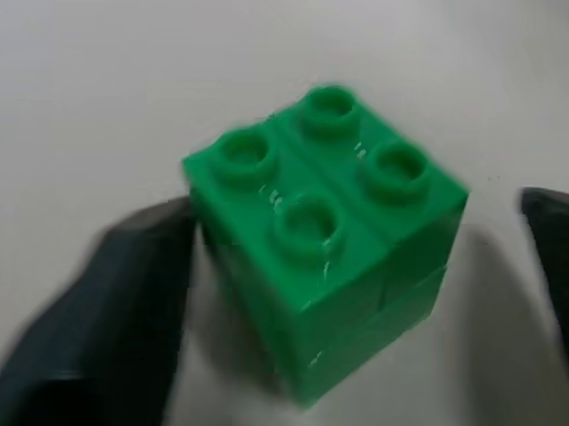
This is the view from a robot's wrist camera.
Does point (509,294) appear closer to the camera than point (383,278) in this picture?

No.

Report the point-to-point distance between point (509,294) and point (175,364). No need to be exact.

Approximately 3in.

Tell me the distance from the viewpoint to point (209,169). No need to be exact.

Approximately 4in.

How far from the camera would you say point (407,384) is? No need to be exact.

Approximately 4in.

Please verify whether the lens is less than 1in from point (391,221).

No.

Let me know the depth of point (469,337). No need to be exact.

Approximately 4in.

